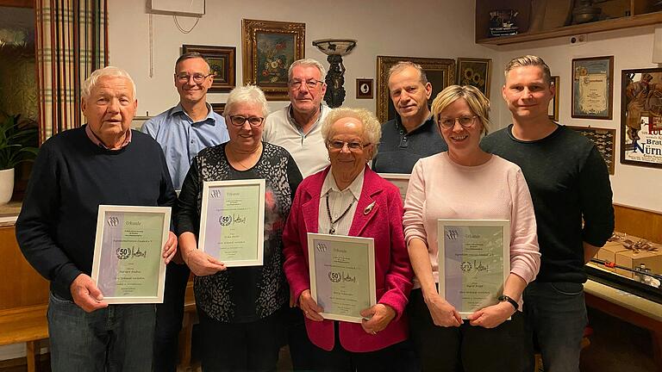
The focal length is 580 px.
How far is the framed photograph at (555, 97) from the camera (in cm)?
442.6
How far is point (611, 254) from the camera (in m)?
3.082
